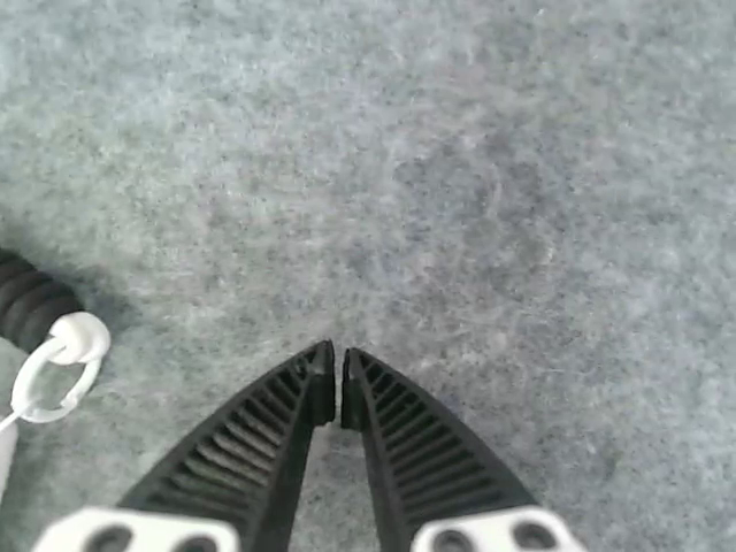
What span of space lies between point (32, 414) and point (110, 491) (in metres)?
0.027

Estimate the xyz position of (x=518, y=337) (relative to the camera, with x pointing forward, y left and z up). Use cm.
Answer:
(14.0, -3.7, -1.6)

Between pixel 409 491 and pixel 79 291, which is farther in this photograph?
pixel 79 291

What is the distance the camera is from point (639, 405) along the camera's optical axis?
14.0cm

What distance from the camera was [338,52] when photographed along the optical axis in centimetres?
14.9

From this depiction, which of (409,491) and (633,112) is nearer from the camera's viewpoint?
(409,491)

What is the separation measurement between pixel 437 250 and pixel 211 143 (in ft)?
0.227

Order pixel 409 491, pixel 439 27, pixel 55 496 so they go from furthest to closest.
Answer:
1. pixel 439 27
2. pixel 55 496
3. pixel 409 491

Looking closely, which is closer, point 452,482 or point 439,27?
point 452,482

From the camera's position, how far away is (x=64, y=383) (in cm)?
13.3

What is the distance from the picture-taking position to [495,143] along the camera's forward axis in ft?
0.484

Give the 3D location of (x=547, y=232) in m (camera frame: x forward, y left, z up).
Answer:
(0.145, -0.047, 0.012)

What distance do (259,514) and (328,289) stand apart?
2.69 inches

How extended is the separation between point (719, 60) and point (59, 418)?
0.211 metres

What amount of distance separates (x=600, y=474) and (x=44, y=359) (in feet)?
0.464

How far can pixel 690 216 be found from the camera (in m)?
0.148

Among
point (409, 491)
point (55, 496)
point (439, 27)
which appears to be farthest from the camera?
point (439, 27)

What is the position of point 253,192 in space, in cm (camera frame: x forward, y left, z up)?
(14.2, 3.5, 2.3)

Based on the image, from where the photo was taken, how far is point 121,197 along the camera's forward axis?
14.0 cm

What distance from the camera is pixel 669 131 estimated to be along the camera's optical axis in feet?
0.497

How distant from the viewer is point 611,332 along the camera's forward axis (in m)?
0.142

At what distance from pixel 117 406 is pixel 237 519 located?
0.071 meters

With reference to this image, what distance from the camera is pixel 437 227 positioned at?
0.469ft
